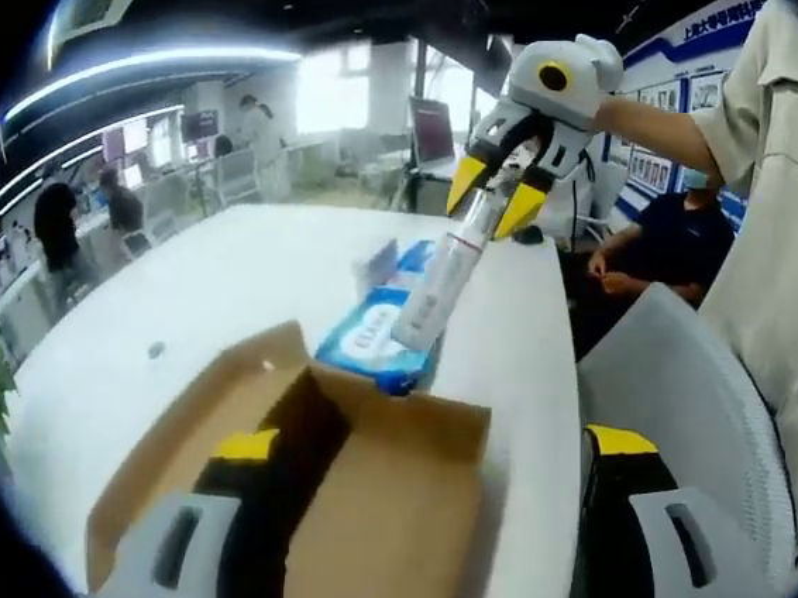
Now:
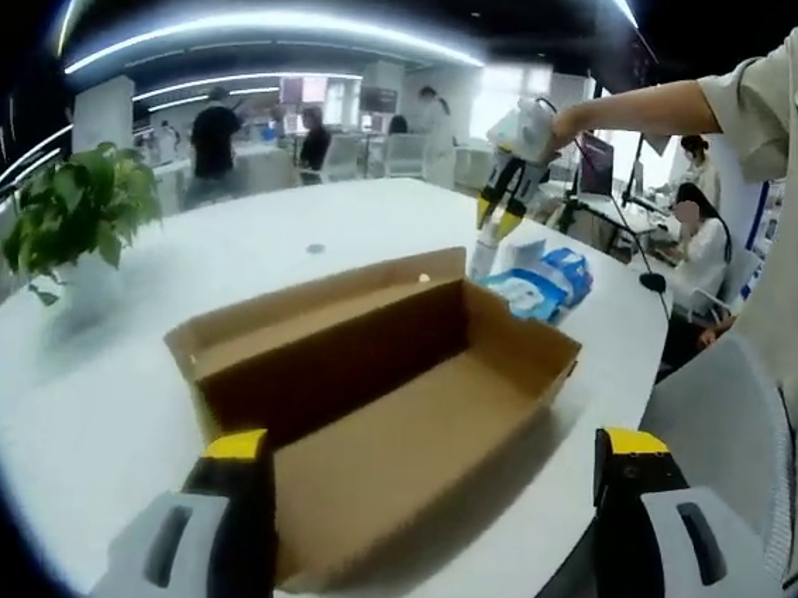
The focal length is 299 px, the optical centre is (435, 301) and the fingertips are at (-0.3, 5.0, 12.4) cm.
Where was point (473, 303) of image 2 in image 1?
[334, 393]
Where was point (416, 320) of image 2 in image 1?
[284, 434]
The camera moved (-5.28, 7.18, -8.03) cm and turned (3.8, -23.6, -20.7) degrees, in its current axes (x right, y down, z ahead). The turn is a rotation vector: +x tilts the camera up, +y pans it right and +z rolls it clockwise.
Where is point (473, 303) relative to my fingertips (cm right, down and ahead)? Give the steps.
Same point in image 1: (334, 393)
Lens distortion: small
With the camera's turn undone = (334, 393) rotated by (-3.8, 23.6, 20.7) degrees = (430, 389)
Shift in y = 389 - 303 = 86 px
Pixels from centre = 389 - 301 = 88 px
Depth = (focal length * move down - pixels from centre * move ahead) / shift = (299 * 7.18 - 88 * (-8.03)) / 86 = (2146.82 - (-706.64)) / 86 = 2853.46 / 86 = 33.2 cm
Right of the camera = (x - centre x) * depth / focal length = (473 - 435) * 33.2 / 299 = 4.2 cm
Down from the camera = (y - centre y) * depth / focal length = (303 - 301) * 33.2 / 299 = 0.2 cm
From the fingertips = (right, down, depth) - fingertips = (4.2, 0.2, 33.2) - (-0.3, 5.0, 12.4) = (4.5, -4.8, 20.8) cm
If I closed now, would that point be between the fingertips? no
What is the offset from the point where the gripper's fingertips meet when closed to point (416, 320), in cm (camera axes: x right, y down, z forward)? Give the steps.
Same point in image 1: (284, 434)
Lens distortion: too large to triangulate
Depth ~ 30.3 cm
Right of the camera = (x - centre x) * depth / focal length = (416 - 435) * 30.3 / 299 = -1.9 cm
Down from the camera = (y - centre y) * depth / focal length = (320 - 301) * 30.3 / 299 = 1.9 cm
From the fingertips = (right, down, depth) - fingertips = (-1.9, 1.9, 30.3) - (-0.3, 5.0, 12.4) = (-1.6, -3.1, 17.9) cm
If I closed now, would that point be between the fingertips? no
